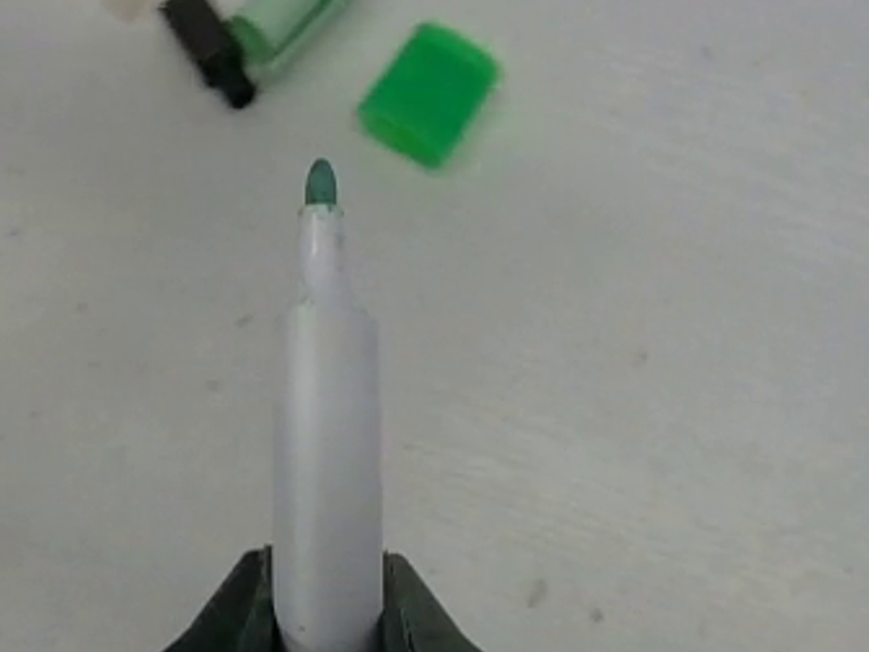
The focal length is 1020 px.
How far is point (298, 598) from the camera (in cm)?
11.5
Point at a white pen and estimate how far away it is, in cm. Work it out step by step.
Pixel: (319, 583)
Edges: (275, 591), (381, 590)
Apparent size = √((381 − 275)² + (591 − 590)²) = 106 px
Real size ≈ 1.2 cm
Distance = focal length × real size ÷ apparent size = 1020 × 1.2 ÷ 106 = 11.5 cm
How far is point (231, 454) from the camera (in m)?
0.260
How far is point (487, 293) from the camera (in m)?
0.262
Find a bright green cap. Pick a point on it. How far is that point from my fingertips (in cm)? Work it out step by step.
Where the fingertips would meet: pixel (326, 539), depth ≈ 14.9 cm
Bright green cap: pixel (438, 78), depth ≈ 26.2 cm
Forward = object depth − fingertip depth = 26.2 − 14.9 = 11.3 cm
Right of the fingertips ≈ 2.8 cm
Down from the fingertips ≈ -10.5 cm
Total distance = √(forward² + right² + down²) = √(11.3² + 2.8² + (-10.5)²) = 15.7 cm
